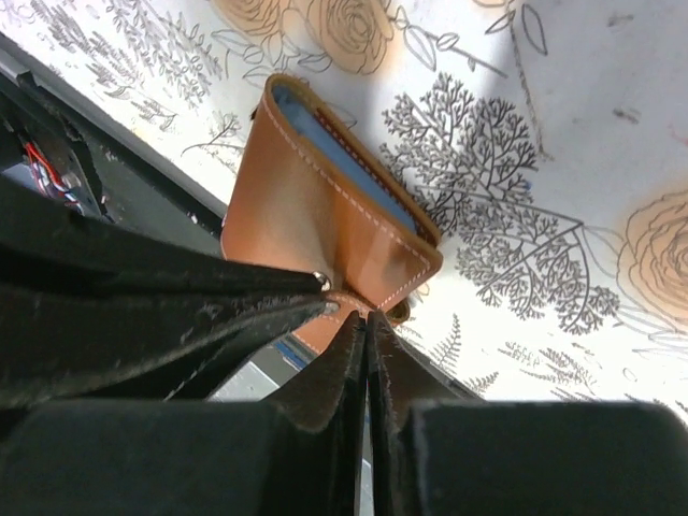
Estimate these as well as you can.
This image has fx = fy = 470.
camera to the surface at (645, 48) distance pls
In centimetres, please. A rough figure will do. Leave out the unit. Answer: 8
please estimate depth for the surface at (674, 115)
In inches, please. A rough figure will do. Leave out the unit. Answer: 3
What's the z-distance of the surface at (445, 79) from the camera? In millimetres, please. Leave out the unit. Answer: 115
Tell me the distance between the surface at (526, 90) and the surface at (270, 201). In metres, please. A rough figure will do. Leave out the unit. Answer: 0.09
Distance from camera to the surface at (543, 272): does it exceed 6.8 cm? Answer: yes
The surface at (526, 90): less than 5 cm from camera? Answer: no
